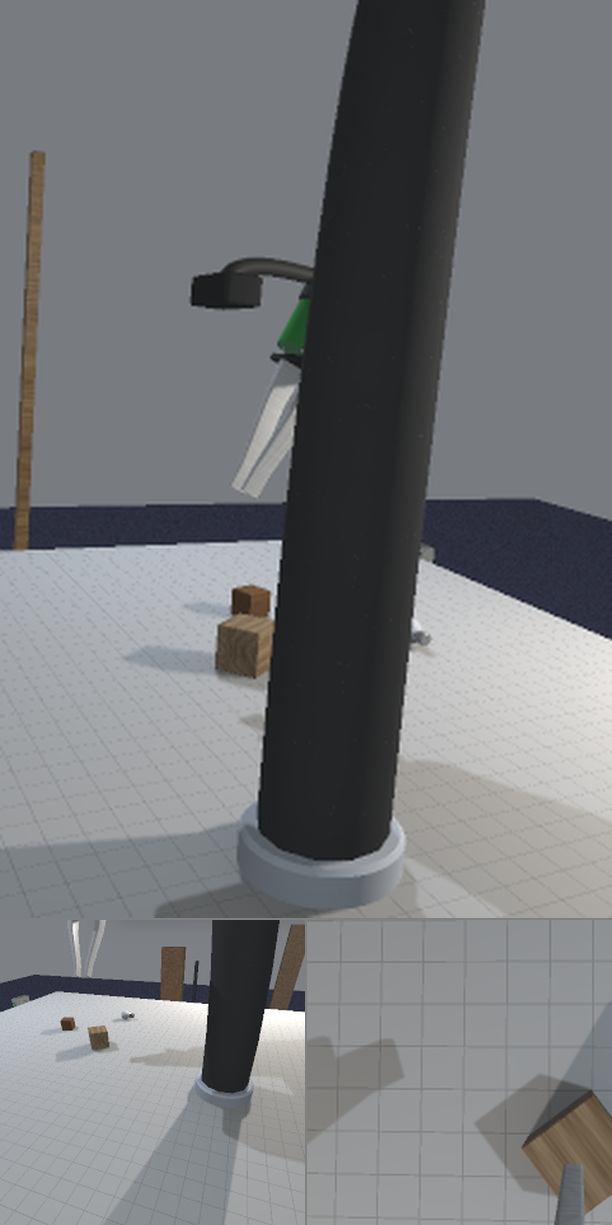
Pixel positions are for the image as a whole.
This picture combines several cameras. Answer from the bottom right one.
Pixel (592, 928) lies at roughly 28.2 cm from the camera.
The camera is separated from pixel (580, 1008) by 28.5 cm.
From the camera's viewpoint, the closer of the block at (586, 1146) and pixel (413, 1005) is the block at (586, 1146).
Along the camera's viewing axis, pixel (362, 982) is 30.6 cm out.
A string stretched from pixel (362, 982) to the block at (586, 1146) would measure 14.0 cm.
